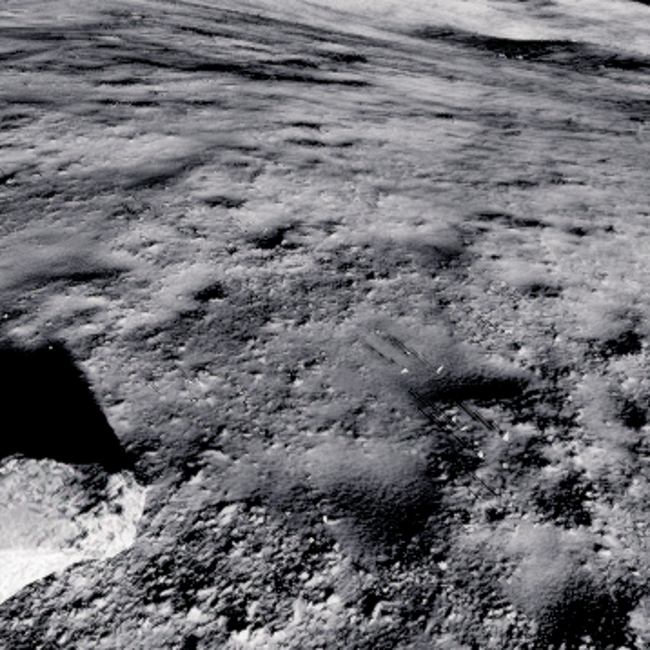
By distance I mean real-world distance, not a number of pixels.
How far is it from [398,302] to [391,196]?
276 cm

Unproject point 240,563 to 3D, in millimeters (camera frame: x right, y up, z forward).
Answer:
(-556, -1471, 3855)

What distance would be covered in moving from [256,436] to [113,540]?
4.54 ft

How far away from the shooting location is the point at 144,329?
5535 mm

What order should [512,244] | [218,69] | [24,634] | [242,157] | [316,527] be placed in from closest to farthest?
[24,634] < [316,527] < [512,244] < [242,157] < [218,69]

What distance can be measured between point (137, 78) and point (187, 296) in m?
8.05

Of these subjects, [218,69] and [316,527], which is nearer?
[316,527]

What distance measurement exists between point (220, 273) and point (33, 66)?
8.62m

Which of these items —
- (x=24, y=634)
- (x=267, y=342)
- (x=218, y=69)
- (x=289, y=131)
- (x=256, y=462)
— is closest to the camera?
(x=24, y=634)

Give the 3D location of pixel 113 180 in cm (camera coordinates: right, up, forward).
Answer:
(-306, 209, 789)

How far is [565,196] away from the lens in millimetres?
10455

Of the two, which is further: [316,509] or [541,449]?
[541,449]

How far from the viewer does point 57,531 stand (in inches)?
137

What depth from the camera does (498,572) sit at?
4.08 m

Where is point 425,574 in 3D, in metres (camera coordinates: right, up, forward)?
(0.59, -1.51, 3.95)

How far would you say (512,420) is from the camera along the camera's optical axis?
5288mm

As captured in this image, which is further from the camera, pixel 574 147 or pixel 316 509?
pixel 574 147

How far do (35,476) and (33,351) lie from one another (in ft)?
5.63

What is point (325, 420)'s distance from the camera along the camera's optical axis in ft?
16.1

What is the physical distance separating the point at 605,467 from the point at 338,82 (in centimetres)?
1268

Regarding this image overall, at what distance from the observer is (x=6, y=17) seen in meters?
15.0

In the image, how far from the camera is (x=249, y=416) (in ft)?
15.8

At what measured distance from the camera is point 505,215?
9.02 m
